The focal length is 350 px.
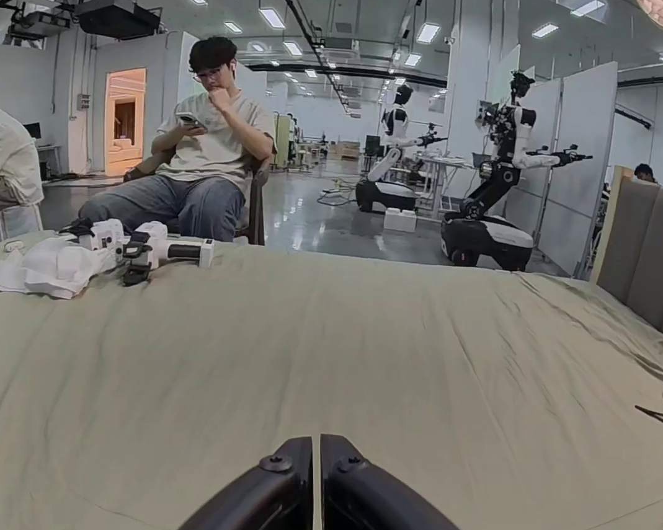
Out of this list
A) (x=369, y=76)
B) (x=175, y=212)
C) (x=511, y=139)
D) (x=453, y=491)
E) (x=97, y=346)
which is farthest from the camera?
(x=369, y=76)

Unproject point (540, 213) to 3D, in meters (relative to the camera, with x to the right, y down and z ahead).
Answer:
(2.088, -0.539, 3.123)

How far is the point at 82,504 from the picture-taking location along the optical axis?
212mm

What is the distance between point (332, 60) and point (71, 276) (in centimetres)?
799.1

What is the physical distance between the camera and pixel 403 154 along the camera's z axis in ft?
12.862

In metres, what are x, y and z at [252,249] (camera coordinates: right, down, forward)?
(-0.213, -0.043, 0.941)

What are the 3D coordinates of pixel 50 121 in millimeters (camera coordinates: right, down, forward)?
(-5832, -3119, 5461)

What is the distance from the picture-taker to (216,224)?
1.032 m

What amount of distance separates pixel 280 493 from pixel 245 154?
1.545 m

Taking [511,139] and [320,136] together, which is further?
[320,136]

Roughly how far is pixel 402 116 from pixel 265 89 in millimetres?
4540

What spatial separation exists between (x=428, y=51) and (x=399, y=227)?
5.325 metres

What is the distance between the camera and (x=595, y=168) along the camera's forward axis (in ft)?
7.038

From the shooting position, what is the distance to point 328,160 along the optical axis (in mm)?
7205

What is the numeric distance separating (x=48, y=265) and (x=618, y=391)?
1.106 m

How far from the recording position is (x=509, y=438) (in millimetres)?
352

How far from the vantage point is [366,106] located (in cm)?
705.0

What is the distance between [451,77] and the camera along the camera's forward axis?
17.101 feet

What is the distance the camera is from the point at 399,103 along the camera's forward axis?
3.834 m

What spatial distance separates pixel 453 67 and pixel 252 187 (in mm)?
5457

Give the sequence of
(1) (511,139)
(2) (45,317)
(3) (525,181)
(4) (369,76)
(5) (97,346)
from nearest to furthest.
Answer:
(5) (97,346)
(2) (45,317)
(1) (511,139)
(3) (525,181)
(4) (369,76)

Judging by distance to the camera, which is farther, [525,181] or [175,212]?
[525,181]

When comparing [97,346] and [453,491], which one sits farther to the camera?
[97,346]
